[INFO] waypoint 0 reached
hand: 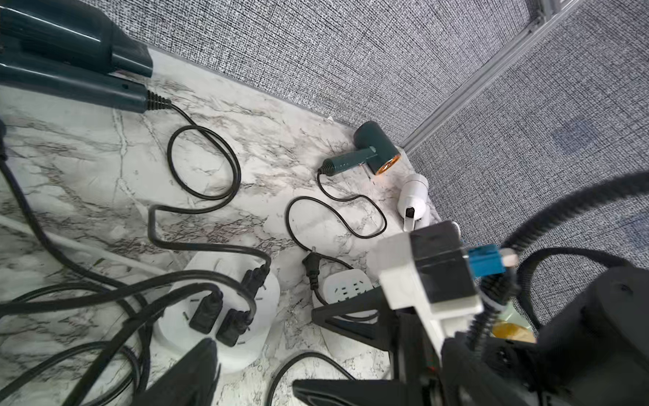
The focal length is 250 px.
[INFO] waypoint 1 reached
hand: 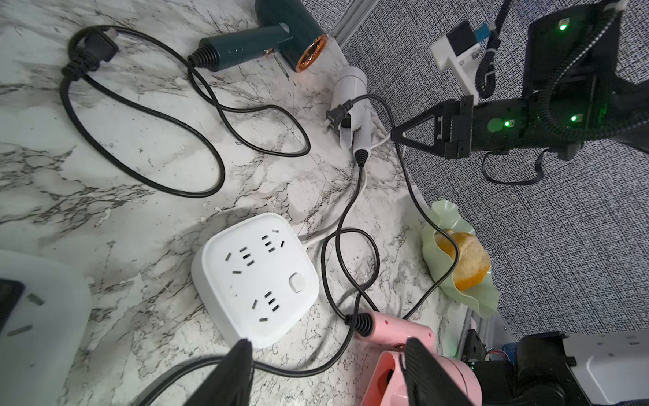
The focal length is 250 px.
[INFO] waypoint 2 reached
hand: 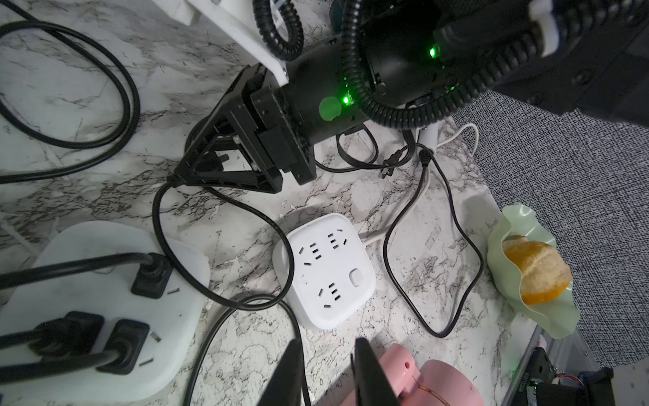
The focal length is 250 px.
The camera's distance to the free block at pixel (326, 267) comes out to 24.1 cm.
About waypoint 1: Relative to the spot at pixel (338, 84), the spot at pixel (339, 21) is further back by 21.7 cm.
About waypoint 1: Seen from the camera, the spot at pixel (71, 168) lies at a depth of 17.4 cm.
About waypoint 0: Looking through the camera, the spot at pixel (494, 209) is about 69.6 cm away.
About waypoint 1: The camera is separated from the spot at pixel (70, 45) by 20.8 cm.
